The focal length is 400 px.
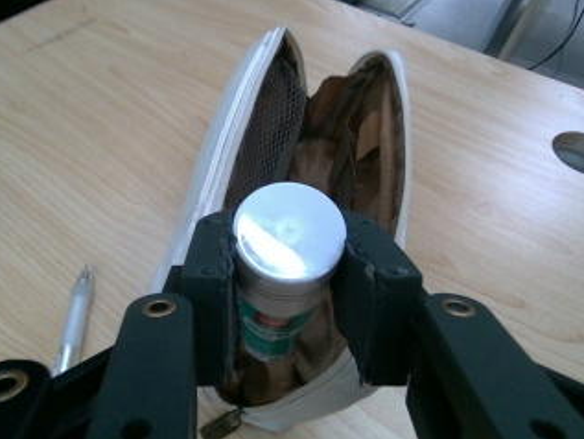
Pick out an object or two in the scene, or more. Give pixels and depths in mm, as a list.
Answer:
- open white pencil case (229, 165): 157 mm
- small cylindrical tube (282, 273): 87 mm

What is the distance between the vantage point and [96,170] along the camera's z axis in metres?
0.30

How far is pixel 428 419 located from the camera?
0.234 ft

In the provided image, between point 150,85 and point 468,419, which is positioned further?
point 150,85

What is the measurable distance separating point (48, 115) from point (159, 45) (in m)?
0.14

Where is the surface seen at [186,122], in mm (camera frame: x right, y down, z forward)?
(-90, -82, 333)

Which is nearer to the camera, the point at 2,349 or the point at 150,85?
the point at 2,349

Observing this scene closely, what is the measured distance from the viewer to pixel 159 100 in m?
0.35

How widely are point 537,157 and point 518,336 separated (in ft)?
0.52

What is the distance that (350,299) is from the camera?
3.49 inches

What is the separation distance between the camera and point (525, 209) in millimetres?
304

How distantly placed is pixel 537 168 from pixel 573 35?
166.5 centimetres

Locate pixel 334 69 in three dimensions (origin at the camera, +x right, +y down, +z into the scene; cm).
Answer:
(4.0, -14.4, 39.0)

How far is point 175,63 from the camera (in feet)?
1.25

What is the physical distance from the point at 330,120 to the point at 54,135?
0.744ft

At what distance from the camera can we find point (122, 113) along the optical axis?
13.20 inches

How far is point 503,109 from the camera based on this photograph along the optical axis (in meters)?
0.37

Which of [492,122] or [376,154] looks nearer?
[376,154]
